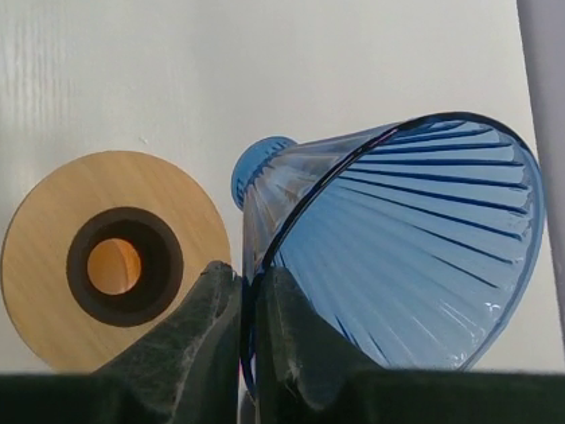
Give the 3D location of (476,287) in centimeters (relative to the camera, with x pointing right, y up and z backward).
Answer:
(5.9, -2.3, -17.8)

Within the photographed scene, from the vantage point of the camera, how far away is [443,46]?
652mm

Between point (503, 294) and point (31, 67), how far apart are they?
0.37 meters

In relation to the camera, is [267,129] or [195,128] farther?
[267,129]

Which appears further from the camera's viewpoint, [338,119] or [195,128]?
[338,119]

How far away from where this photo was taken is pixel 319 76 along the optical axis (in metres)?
0.55

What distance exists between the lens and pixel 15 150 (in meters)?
0.40

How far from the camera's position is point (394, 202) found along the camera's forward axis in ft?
0.59

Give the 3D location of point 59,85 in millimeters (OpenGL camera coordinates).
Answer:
(-166, 94, -424)

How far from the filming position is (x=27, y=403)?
0.03 metres

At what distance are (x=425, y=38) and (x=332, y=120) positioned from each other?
0.17 m

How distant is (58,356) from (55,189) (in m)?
0.08

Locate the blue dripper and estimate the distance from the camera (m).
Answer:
[419, 234], 0.180 m

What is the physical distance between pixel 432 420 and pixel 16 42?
1.474ft

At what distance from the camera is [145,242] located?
12.27 inches

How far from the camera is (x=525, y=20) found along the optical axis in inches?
29.21

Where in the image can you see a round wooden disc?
[45,221]

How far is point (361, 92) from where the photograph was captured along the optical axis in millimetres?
580

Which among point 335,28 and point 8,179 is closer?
point 8,179
